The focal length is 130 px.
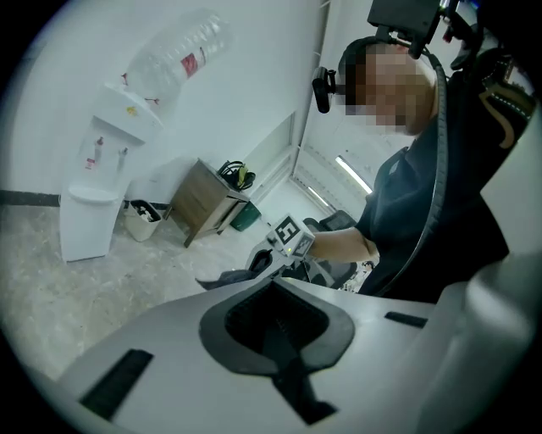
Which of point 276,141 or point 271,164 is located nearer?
point 276,141

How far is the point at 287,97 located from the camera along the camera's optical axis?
4.738ft

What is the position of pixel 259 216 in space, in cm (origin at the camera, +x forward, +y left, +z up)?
(273.8, 26.1, -0.7)

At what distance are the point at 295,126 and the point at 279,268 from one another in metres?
3.190

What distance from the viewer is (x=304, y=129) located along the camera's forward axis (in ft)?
9.141

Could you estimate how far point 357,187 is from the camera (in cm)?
331.4

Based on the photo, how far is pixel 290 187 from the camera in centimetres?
559.2

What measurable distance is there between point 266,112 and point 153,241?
6.393 ft

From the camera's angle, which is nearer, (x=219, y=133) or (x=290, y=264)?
(x=290, y=264)

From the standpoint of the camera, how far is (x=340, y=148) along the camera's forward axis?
258.5 centimetres

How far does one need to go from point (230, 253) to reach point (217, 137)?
1510 mm

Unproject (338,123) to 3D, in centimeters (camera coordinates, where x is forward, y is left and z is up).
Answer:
(198.9, -128.7, 179.9)

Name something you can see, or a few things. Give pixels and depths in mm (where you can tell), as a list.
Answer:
- wooden cabinet (203,200): 1113 mm
- small bin (141,220)
- water dispenser (88,203)

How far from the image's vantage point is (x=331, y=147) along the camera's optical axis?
9.072 ft

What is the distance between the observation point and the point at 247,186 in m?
1.455

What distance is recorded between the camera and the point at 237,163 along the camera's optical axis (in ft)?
4.551

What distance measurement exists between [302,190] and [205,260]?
199.10 inches

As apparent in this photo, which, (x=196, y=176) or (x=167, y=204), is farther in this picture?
(x=167, y=204)
